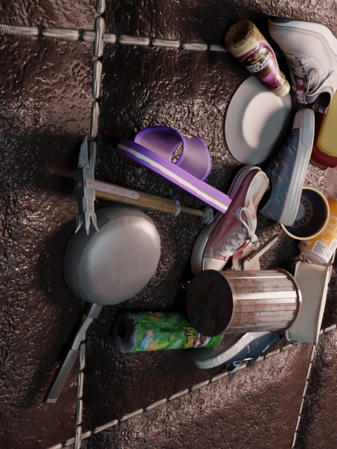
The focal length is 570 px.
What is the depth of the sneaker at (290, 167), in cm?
114.2
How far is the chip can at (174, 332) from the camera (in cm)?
106.8
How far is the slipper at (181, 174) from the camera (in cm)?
93.1
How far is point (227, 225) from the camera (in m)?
1.042
